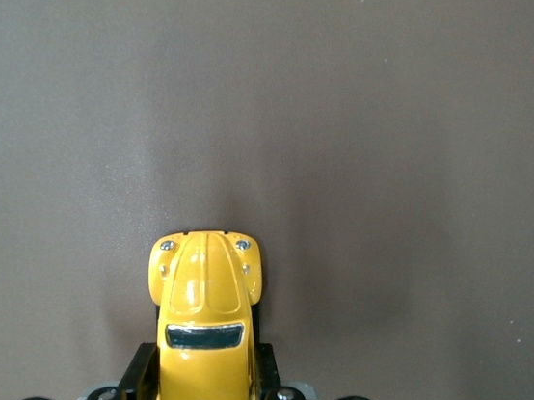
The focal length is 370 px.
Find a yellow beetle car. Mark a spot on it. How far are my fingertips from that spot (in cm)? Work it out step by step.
Where the fingertips would meet: pixel (205, 363), depth ≈ 16.4 cm
Yellow beetle car: pixel (204, 273), depth ≈ 14.3 cm
Forward = object depth - fingertip depth = 14.3 - 16.4 = -2.1 cm
Right of the fingertips ≈ 0.1 cm
Down from the fingertips ≈ -4.3 cm
Distance = √(forward² + right² + down²) = √((-2.1)² + 0.1² + (-4.3)²) = 4.8 cm
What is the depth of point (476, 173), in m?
0.166
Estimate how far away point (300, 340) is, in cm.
17.1
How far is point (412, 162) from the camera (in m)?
0.166
